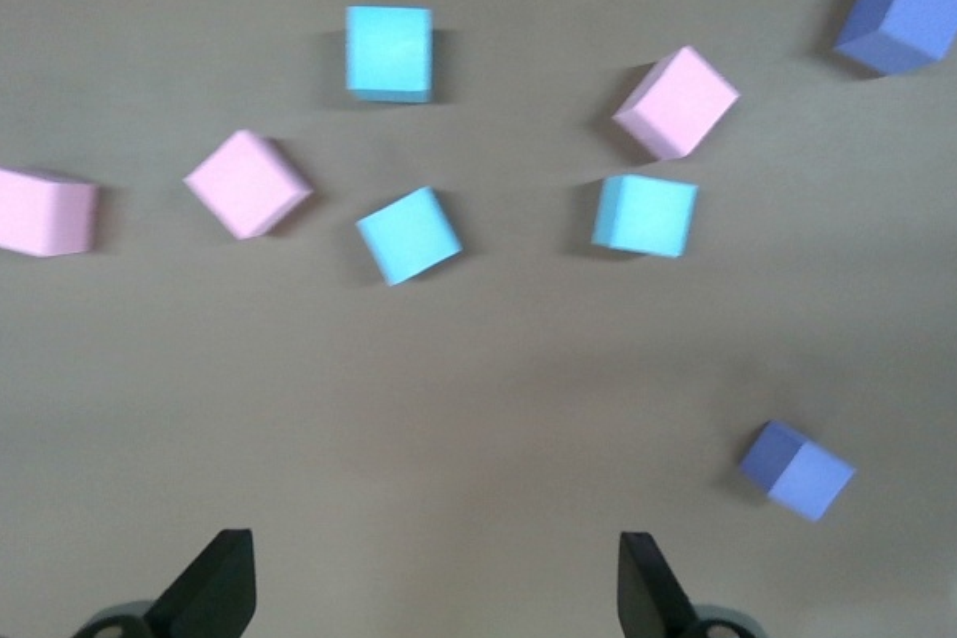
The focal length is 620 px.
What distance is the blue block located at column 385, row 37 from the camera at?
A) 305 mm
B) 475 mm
B
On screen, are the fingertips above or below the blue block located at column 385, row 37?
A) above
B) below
B
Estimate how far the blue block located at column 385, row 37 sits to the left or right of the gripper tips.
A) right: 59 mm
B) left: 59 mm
B
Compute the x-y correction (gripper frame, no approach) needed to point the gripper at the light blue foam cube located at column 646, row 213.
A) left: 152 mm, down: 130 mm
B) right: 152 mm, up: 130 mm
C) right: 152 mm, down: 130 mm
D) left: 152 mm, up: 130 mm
B
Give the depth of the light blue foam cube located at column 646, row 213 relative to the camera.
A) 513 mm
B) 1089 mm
A
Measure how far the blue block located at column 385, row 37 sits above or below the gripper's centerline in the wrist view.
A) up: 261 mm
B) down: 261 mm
A
